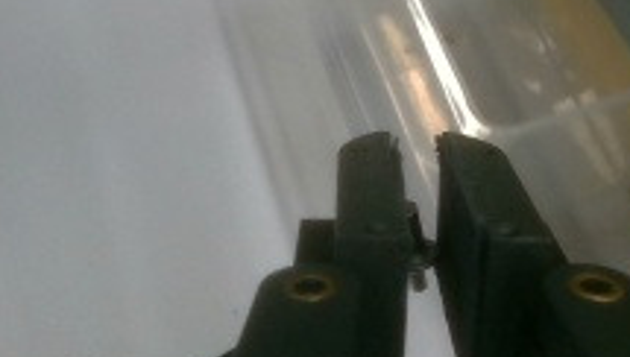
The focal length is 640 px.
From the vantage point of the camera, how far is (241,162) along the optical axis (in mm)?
242

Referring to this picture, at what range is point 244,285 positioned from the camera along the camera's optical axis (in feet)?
0.728

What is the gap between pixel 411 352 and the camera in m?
0.212

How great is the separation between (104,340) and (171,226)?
4.3 centimetres

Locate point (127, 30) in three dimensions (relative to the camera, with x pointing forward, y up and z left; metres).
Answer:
(0.270, 0.063, 0.078)

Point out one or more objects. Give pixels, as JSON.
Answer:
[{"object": "small screw", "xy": [417, 261]}]

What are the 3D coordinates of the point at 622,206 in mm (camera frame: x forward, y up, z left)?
(230, -10, -114)

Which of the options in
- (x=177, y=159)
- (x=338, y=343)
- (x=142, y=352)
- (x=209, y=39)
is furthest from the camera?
(x=209, y=39)

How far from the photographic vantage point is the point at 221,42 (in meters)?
0.266

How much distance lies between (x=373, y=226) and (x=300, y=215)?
15.5 centimetres

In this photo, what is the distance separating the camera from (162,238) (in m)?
0.230

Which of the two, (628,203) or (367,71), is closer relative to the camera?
(628,203)

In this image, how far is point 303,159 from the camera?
24.2 cm

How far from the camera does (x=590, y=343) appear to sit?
6.0 cm

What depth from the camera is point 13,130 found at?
0.823 feet

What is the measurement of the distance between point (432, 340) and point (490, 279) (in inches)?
5.71

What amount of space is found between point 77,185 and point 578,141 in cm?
17.6

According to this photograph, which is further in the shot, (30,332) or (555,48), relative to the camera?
(555,48)
